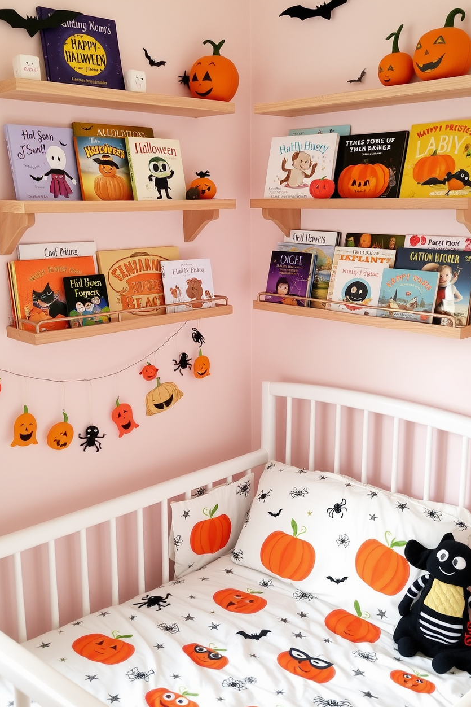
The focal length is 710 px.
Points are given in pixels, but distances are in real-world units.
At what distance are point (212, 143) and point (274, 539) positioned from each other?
129cm

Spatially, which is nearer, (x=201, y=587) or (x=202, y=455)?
(x=201, y=587)

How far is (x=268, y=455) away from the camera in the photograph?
2.48 m

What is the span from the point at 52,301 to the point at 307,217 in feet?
3.02

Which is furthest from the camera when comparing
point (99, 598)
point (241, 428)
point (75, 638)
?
point (241, 428)

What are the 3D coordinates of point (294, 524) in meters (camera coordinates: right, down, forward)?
(0.18, 0.52, 2.15)

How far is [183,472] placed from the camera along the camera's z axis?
2.45 meters

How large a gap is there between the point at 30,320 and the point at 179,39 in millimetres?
1008

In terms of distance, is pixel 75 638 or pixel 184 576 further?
pixel 184 576

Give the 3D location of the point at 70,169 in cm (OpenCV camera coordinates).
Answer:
(-44, -49, 189)

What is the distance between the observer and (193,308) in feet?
7.31

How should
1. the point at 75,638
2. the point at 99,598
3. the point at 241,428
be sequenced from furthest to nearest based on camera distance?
the point at 241,428, the point at 99,598, the point at 75,638

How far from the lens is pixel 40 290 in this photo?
74.5 inches

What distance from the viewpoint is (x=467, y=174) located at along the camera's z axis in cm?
181

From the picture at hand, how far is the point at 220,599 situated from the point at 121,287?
948mm

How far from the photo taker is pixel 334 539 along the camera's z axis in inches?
81.3

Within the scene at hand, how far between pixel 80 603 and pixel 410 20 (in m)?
1.95

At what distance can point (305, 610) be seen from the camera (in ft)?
6.59

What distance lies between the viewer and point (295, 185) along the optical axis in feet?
7.21

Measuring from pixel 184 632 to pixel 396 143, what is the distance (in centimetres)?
147

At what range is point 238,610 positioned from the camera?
79.1 inches

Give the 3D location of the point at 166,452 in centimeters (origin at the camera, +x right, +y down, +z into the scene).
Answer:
(-23, 33, 238)

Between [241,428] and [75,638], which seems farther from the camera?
[241,428]
